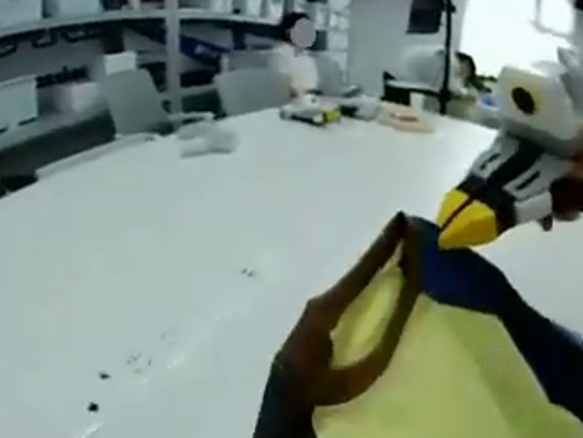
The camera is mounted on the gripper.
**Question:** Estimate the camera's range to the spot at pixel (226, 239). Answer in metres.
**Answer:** 0.490 metres.

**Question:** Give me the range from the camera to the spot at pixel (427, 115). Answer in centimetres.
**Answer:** 162.1 centimetres.

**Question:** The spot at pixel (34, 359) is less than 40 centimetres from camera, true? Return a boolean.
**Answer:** True

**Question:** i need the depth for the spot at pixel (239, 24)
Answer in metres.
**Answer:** 3.359 metres.

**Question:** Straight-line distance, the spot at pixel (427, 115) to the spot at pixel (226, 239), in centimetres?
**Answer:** 142.7 centimetres.

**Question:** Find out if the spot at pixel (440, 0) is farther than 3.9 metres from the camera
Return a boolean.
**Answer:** False

